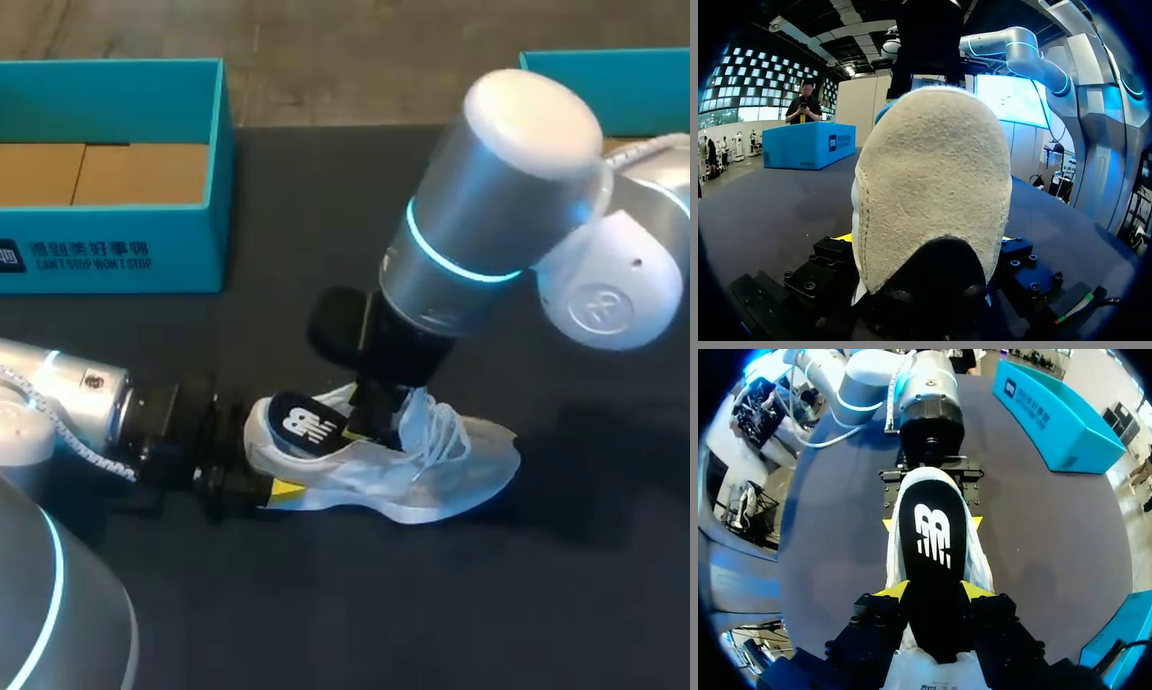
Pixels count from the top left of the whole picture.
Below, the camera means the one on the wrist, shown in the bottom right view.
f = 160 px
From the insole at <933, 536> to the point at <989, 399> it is 489 mm.
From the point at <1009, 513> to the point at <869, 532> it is 223 mm.
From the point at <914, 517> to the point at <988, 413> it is 381 mm.
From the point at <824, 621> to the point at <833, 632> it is 25 mm.
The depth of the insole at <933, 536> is 131 mm.
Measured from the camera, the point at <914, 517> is 130 mm away.
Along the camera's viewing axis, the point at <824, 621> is 191 mm out.
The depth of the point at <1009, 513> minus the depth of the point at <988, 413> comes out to -97 mm.
